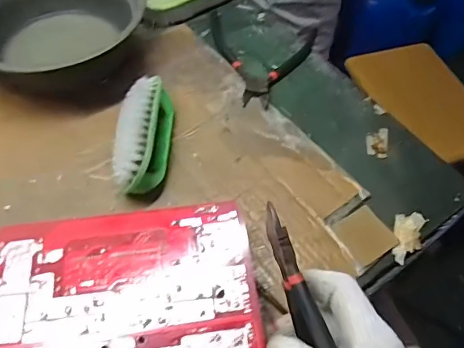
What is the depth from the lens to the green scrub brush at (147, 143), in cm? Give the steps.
Edge pixels: (151, 76), (135, 196)
Physical span parallel to the image plane ≈ 11.3 cm
Apparent span = √((151 − 135)² + (196 − 76)²) = 121 px
Focal length ≈ 460 px
Depth = focal length × physical span ÷ apparent span = 460 × 11.3 ÷ 121 = 43.0 cm
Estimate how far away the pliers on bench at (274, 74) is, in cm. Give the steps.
Edge pixels: (210, 32), (316, 32)
Physical span parallel to the image plane ≈ 12.0 cm
Apparent span = 316 − 210 = 106 px
Depth = focal length × physical span ÷ apparent span = 460 × 12.0 ÷ 106 = 52.1 cm
